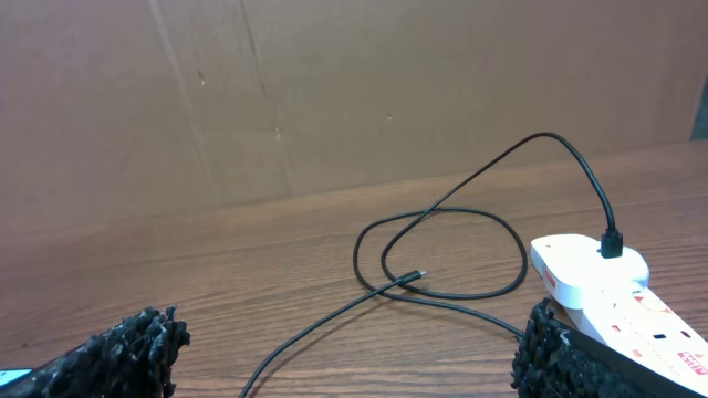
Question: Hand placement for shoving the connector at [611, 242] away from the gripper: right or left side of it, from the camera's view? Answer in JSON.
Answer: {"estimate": "left"}

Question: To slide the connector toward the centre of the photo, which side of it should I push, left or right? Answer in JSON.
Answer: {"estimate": "right"}

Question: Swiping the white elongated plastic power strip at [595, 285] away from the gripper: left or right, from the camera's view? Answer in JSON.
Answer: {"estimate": "right"}

